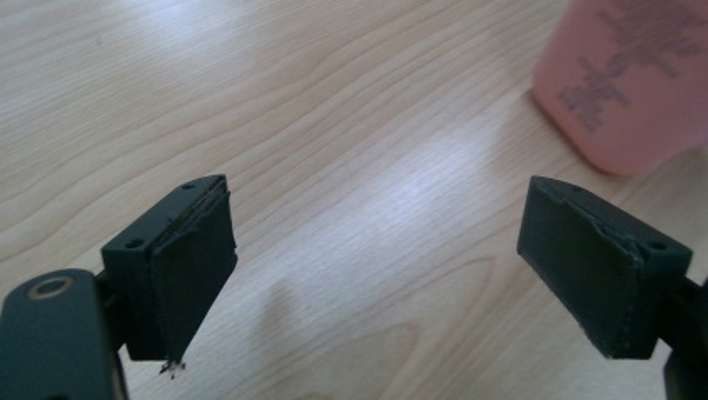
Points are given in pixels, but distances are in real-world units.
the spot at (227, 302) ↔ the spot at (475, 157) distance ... 118 mm
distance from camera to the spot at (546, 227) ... 91 mm
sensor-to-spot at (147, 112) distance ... 170 mm
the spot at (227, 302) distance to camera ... 131 mm
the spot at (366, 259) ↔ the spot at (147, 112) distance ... 125 mm
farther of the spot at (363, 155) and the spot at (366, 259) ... the spot at (363, 155)
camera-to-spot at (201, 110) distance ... 171 mm
